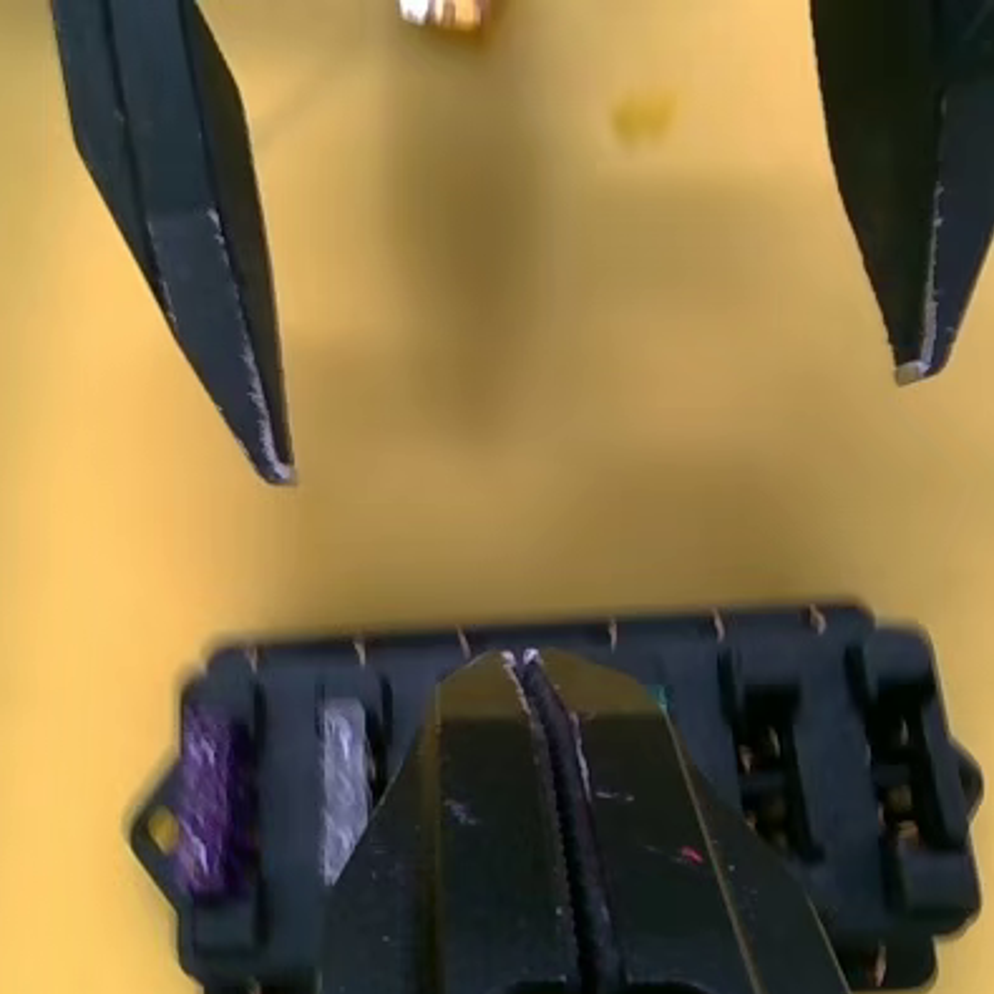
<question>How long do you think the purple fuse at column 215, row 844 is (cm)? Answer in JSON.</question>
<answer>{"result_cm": 2.0}</answer>
